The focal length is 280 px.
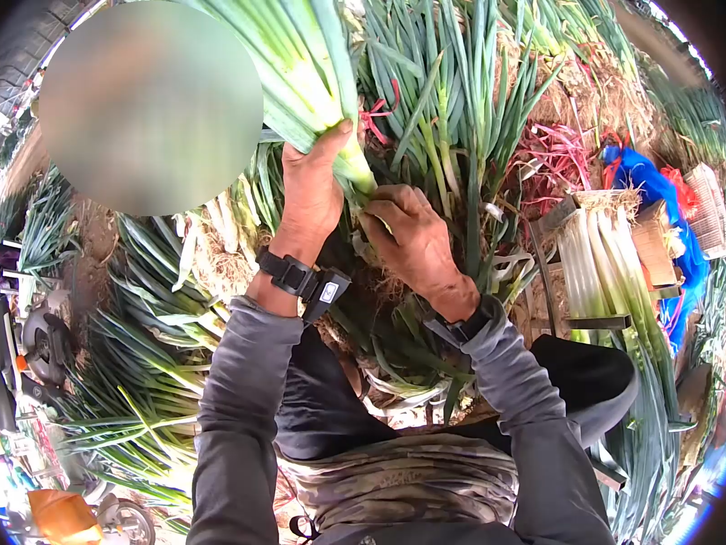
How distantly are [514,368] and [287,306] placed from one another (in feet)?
0.932

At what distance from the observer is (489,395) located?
32.2 centimetres

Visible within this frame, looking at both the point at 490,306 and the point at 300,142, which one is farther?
the point at 490,306

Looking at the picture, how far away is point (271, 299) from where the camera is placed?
288 millimetres

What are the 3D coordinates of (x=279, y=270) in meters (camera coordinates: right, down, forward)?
(-0.087, -0.002, 0.284)

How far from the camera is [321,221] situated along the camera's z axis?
0.975 ft

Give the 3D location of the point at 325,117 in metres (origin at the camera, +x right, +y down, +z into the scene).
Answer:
(-0.038, -0.165, 0.262)

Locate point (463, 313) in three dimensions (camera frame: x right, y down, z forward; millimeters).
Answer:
(119, 48, 315)

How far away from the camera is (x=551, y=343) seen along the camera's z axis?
65.0 centimetres

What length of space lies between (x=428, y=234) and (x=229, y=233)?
0.481 metres

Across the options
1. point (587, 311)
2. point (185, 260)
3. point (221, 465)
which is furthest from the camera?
point (185, 260)

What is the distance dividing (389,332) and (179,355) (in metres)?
0.717

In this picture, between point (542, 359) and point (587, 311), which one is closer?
point (587, 311)

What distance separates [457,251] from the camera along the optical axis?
72.7 cm

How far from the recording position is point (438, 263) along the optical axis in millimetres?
315

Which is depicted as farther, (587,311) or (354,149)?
(587,311)

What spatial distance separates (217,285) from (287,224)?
453mm

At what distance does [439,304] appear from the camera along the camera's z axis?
32.5cm

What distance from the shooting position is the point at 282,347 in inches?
12.05

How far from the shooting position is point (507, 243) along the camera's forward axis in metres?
0.771

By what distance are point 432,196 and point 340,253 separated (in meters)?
0.307

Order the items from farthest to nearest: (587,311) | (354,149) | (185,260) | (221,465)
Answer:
(185,260) → (587,311) → (354,149) → (221,465)

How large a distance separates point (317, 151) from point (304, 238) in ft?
0.303
